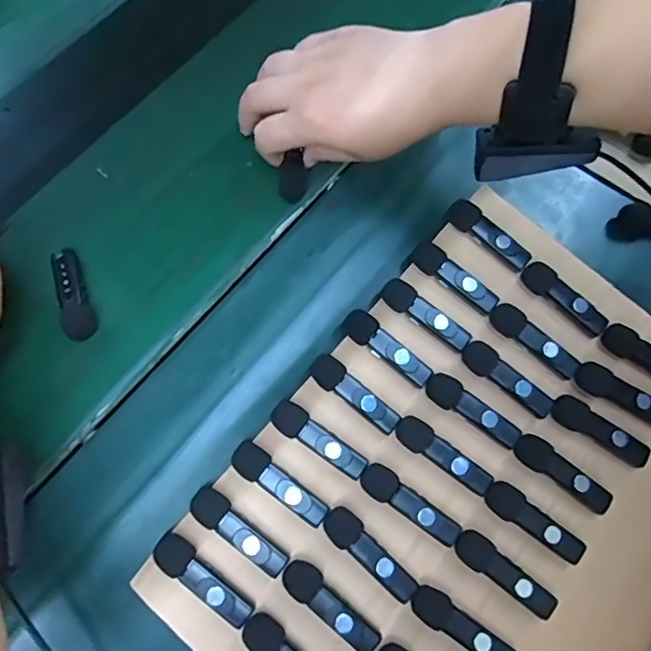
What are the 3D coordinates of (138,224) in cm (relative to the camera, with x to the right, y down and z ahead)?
(-13.5, -7.3, 38.9)

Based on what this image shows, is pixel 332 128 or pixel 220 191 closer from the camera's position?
pixel 332 128

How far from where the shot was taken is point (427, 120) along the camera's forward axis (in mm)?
307

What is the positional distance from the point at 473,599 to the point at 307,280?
0.732 ft

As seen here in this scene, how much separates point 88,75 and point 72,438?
51.1 cm

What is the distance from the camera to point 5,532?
27.6 centimetres

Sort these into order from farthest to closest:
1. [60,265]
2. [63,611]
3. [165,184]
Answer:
[165,184]
[60,265]
[63,611]

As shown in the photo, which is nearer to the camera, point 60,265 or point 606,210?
point 60,265

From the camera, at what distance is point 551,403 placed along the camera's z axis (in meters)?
0.342

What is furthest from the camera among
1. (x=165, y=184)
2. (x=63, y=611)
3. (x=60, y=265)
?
(x=165, y=184)

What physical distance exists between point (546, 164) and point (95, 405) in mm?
324

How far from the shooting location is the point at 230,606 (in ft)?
0.979

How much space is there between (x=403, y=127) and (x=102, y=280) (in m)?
0.227

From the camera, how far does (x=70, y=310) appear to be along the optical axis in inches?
13.83

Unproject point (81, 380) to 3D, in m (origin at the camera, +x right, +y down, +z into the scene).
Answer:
(-0.161, 0.036, 0.355)

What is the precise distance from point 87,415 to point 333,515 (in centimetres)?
17.1

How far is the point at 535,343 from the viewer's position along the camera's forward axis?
35.2cm

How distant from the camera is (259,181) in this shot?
0.392 m

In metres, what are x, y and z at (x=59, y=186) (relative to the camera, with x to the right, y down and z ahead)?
(-0.193, -0.101, 0.390)

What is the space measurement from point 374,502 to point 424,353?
0.104 metres

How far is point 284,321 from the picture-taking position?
1.173 feet

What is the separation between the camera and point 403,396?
1.142 ft

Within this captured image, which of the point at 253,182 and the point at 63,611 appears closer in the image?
the point at 63,611
